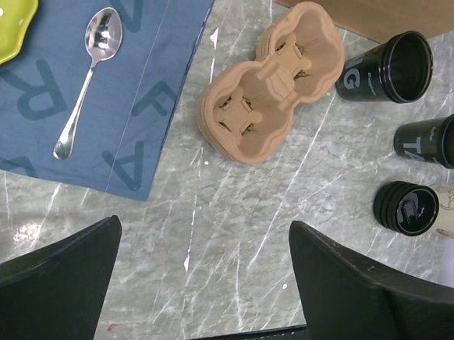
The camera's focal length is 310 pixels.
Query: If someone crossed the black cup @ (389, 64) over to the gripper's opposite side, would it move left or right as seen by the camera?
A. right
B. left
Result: B
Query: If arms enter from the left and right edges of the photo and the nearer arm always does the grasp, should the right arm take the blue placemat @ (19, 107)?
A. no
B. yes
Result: A
